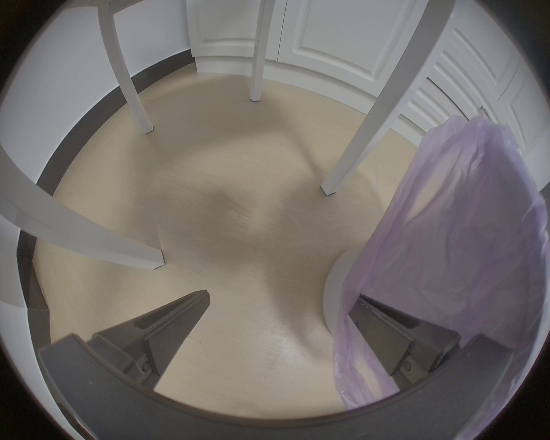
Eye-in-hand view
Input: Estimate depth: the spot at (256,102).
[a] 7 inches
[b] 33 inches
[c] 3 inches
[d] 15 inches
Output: d
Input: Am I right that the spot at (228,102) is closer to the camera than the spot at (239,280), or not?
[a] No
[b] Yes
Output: a
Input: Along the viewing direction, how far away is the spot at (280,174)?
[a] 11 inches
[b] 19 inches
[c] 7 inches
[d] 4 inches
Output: a
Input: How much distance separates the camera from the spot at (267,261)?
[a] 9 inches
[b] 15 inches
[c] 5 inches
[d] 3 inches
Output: a
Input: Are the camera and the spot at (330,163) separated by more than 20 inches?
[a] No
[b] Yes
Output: a
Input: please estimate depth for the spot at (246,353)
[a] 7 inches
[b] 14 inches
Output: a
